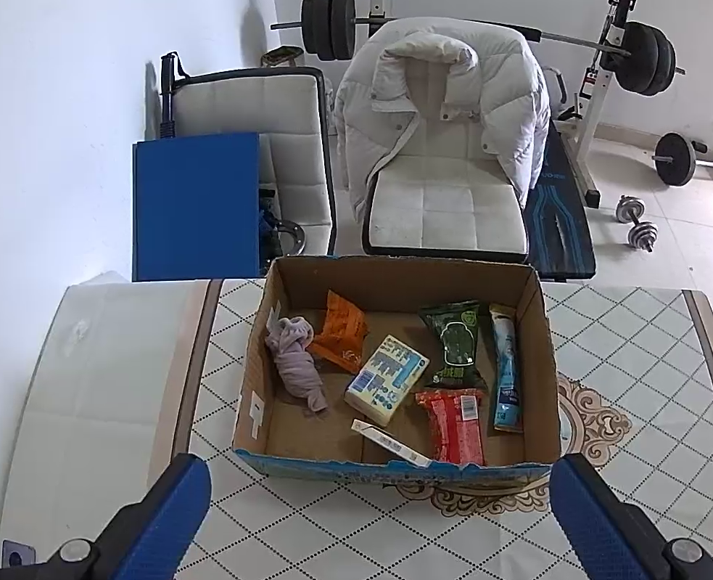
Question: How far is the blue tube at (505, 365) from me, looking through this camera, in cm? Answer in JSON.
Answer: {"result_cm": 54}

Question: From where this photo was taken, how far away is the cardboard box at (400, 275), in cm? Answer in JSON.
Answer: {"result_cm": 57}

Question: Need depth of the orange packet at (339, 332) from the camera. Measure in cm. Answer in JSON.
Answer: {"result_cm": 56}

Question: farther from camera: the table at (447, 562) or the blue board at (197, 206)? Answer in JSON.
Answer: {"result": "blue board"}

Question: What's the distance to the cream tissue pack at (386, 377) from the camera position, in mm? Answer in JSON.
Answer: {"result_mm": 523}

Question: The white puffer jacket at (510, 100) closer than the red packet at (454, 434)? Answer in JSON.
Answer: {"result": false}

